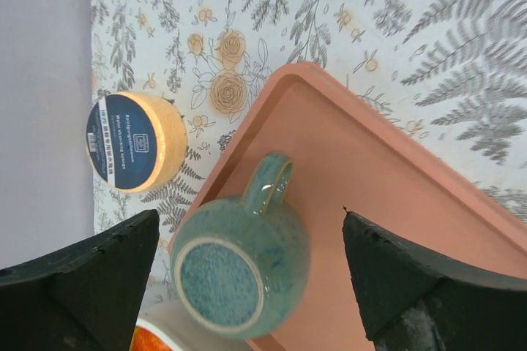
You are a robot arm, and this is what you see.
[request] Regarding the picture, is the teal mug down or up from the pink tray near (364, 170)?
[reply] down
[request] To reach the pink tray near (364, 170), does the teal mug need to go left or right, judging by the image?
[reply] right
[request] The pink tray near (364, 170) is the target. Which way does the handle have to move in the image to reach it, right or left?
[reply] right
